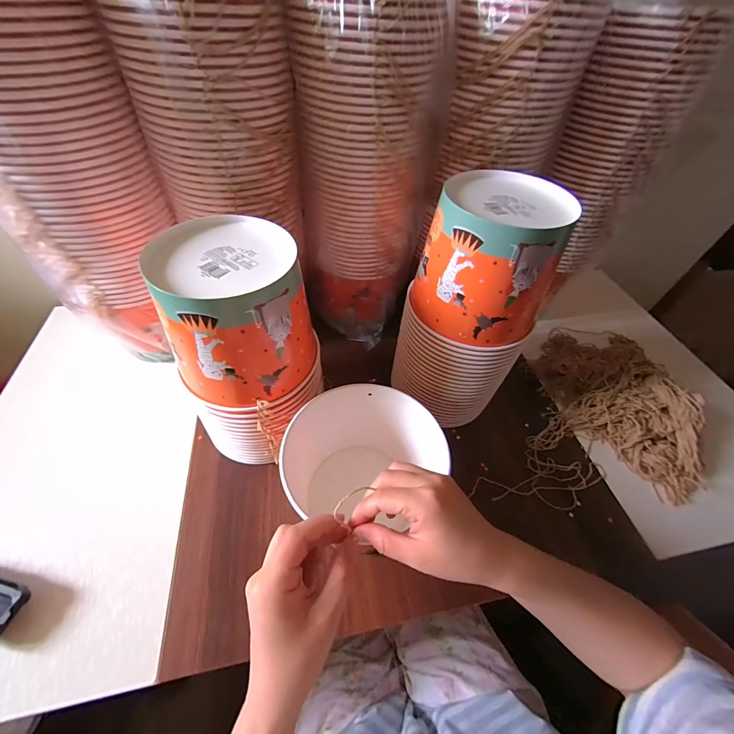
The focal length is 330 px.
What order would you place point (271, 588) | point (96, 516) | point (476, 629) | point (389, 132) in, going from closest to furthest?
point (271, 588) → point (389, 132) → point (96, 516) → point (476, 629)

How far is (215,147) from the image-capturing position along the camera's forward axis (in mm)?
333

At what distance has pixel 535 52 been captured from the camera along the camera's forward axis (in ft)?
1.066

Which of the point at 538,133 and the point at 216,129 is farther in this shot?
the point at 538,133

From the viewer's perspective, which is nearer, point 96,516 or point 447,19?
point 447,19

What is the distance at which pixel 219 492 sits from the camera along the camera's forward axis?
42.4 cm

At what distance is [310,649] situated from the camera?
21.2 cm

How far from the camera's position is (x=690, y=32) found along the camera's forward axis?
13.26 inches

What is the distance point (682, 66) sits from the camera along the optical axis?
348mm

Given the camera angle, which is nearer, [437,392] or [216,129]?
[216,129]

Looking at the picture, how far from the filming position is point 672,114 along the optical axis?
386 mm

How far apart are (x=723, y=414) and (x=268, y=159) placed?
35.60 inches

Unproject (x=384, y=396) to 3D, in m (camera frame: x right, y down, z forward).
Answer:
(0.021, 0.034, 0.385)

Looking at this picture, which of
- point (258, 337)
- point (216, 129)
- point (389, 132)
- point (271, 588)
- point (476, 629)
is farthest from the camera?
point (476, 629)

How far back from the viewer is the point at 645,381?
521 mm

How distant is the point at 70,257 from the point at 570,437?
0.714 meters

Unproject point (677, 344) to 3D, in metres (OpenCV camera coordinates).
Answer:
(0.644, -0.048, 0.683)

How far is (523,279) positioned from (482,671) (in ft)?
1.618

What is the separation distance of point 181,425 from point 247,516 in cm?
22.1

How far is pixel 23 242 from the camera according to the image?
350mm

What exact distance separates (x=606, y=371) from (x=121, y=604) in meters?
0.710

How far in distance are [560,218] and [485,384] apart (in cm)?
21.7

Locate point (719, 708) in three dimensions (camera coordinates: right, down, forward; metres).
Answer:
(0.244, 0.236, 0.231)
